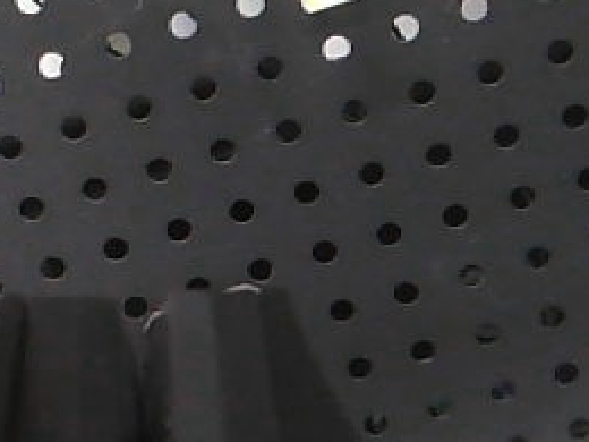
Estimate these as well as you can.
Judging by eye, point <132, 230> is 264 millimetres from the camera.
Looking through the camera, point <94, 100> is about 251 millimetres away.
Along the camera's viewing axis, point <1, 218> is 259 millimetres out.
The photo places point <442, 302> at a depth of 281 millimetres.
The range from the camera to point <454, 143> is 266 millimetres.
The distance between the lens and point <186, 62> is 251 millimetres.
